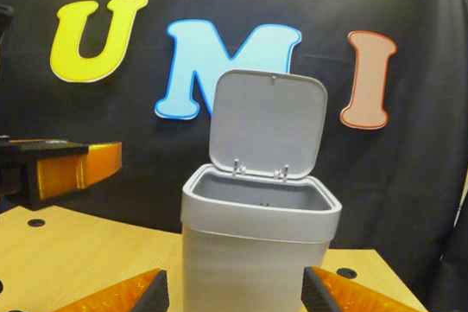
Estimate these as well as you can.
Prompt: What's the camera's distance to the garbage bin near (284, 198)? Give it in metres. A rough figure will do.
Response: 0.49 m.

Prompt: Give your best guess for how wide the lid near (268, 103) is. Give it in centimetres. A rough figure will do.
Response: 19 cm.

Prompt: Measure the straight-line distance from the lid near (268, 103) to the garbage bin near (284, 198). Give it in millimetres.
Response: 195 mm.

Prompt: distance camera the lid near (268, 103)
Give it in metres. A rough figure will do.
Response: 0.45 m.

